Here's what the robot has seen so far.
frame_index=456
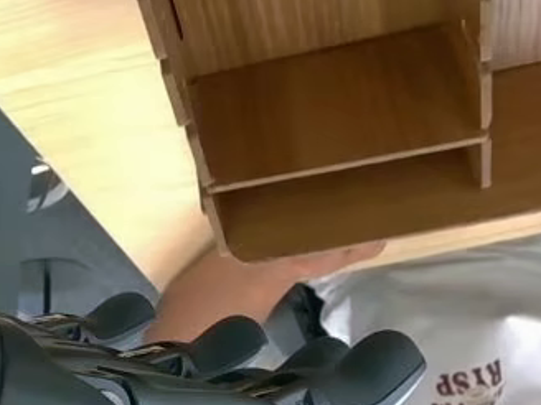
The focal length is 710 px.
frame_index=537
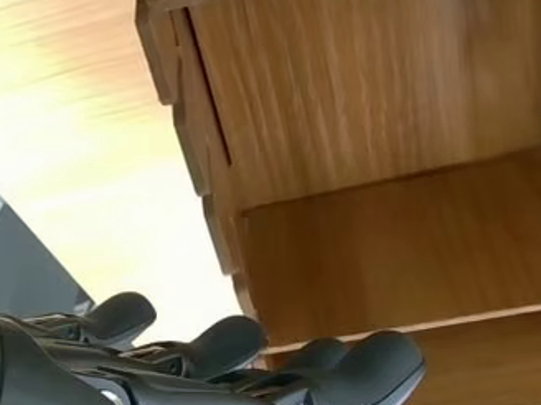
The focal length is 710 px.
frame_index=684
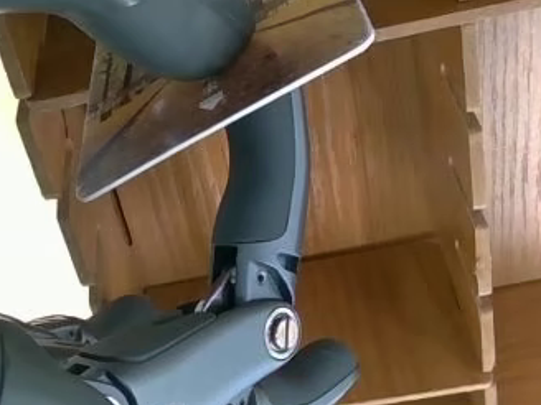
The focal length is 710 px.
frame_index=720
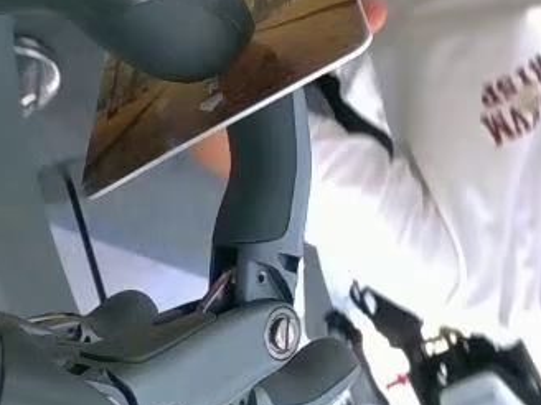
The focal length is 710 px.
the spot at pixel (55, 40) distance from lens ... 162.5 cm
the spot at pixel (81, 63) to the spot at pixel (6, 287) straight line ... 86.5 cm
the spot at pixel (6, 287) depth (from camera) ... 103.2 cm
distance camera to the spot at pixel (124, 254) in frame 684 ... 21.5 cm
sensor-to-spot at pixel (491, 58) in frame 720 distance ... 72.5 cm
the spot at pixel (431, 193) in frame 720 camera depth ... 73.4 cm
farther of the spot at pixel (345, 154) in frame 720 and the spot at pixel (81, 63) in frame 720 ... the spot at pixel (81, 63) in frame 720
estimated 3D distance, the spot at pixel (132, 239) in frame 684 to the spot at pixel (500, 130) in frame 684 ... 11.8 cm
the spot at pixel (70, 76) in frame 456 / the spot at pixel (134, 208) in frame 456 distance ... 14.8 cm
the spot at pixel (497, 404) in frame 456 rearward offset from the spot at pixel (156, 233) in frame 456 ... 22.5 cm
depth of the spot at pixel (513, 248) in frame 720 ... 70.4 cm
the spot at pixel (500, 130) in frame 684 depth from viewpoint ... 21.9 cm
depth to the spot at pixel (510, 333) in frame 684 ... 23.6 cm
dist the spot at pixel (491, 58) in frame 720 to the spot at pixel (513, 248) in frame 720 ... 19.0 cm
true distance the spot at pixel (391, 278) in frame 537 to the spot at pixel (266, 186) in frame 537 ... 5.0 cm
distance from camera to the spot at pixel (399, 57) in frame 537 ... 20.9 cm
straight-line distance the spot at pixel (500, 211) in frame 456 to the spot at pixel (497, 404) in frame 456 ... 56.0 cm
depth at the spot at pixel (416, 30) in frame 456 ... 26.9 cm
